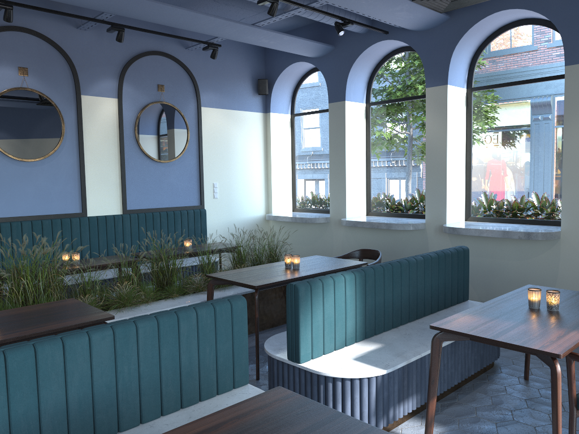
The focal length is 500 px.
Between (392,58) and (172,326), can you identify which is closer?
(172,326)

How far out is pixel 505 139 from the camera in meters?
6.06

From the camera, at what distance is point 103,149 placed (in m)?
6.51

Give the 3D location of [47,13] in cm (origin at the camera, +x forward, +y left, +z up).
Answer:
(597, 288, 242)

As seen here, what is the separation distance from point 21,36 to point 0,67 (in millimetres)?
456

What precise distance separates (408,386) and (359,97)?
505cm

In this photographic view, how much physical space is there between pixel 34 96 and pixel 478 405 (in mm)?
5650

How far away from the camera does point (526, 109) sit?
586 cm

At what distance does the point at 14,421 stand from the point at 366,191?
20.2 ft

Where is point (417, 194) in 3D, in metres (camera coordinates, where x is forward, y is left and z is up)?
(6.98, -1.78, 0.31)

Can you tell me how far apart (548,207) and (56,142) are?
5866mm

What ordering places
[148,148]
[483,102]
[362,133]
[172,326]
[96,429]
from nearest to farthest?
[96,429], [172,326], [483,102], [148,148], [362,133]

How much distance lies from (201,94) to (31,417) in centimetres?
609

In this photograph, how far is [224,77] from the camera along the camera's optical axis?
25.5ft

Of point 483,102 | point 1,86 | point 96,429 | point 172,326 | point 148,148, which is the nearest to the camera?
point 96,429

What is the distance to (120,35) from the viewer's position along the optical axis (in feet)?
19.7

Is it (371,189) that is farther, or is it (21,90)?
(371,189)

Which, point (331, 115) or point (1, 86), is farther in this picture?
point (331, 115)

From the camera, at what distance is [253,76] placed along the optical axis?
26.9ft

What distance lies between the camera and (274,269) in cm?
467

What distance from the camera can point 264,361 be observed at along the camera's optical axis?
14.4ft

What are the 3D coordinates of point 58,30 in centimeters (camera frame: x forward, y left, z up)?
(607, 280, 225)

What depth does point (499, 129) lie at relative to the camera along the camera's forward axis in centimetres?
610
